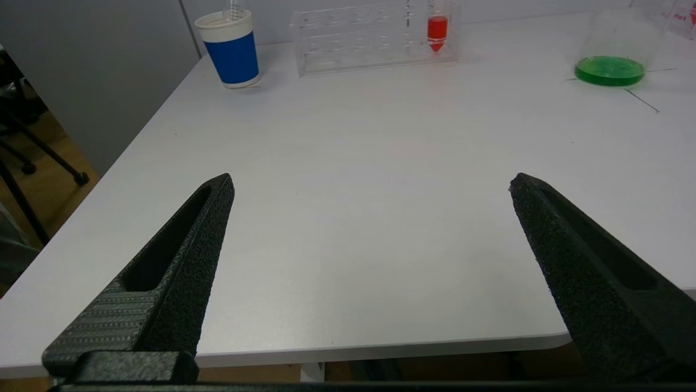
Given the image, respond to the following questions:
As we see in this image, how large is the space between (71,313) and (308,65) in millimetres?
444

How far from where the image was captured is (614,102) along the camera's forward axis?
1.302 ft

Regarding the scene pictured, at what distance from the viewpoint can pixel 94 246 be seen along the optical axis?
0.303 metres

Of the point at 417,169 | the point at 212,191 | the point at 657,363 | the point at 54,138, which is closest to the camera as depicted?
the point at 657,363

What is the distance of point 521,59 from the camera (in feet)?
1.680

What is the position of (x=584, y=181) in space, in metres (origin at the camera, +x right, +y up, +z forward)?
(0.210, 0.011, 0.304)

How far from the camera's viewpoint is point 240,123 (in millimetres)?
448

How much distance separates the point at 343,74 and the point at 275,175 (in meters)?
0.253

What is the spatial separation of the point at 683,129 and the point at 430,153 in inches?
9.83

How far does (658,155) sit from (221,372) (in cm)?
41.1

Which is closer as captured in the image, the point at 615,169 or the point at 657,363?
the point at 657,363

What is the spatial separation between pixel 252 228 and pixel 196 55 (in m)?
0.585

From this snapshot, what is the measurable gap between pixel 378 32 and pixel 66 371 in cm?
58.0

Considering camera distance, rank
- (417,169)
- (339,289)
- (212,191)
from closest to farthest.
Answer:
(212,191) < (339,289) < (417,169)

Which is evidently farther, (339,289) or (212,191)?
(339,289)

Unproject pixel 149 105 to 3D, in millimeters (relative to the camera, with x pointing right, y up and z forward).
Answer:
(-463, 208, 830)

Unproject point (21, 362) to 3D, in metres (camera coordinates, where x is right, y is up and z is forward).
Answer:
(-0.210, -0.110, 0.227)

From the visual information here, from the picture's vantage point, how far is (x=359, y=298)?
240 mm

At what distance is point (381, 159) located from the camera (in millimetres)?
358

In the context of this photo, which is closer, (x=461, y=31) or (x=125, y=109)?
(x=461, y=31)

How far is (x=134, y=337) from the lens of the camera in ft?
0.215

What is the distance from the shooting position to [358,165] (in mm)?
354

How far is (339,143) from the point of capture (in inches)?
15.34
